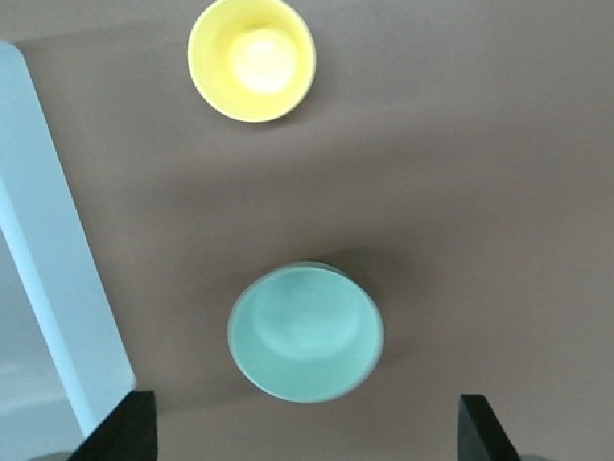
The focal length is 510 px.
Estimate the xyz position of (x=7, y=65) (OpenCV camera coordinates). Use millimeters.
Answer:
(-209, -116, 365)

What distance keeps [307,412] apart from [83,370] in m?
0.203

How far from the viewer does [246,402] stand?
48.1 cm

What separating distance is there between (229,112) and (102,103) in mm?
132

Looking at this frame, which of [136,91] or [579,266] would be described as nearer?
[136,91]

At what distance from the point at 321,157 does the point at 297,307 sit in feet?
0.435

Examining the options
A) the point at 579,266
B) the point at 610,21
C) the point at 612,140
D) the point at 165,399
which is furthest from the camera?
the point at 165,399

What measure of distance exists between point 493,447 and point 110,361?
0.376 m

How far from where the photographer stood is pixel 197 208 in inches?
16.73

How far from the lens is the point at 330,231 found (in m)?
0.429

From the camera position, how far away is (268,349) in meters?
0.455

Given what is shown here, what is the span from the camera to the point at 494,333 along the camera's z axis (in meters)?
0.455

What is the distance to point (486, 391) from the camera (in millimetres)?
474

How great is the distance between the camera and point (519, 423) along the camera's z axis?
0.484 metres

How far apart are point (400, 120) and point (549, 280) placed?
196 mm

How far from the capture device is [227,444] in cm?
49.6

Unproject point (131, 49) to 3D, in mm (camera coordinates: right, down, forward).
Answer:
(-132, -136, 388)

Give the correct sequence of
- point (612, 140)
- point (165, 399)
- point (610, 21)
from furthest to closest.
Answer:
point (165, 399) > point (612, 140) > point (610, 21)

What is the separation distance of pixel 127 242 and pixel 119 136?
3.44 inches

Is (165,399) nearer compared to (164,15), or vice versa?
(164,15)

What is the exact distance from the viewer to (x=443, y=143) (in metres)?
0.404

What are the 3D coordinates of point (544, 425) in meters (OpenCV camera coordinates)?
(0.230, 0.189, 0.485)

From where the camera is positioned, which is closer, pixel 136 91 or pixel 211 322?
pixel 136 91
